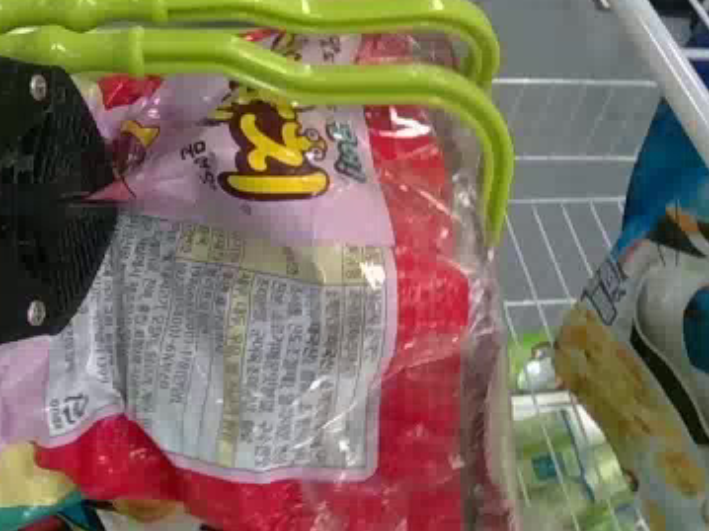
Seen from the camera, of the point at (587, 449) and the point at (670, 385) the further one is the point at (587, 449).
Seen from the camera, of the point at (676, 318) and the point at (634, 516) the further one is the point at (634, 516).
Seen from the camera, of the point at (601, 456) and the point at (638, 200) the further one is the point at (601, 456).
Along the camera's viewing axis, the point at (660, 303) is 0.41 metres out.
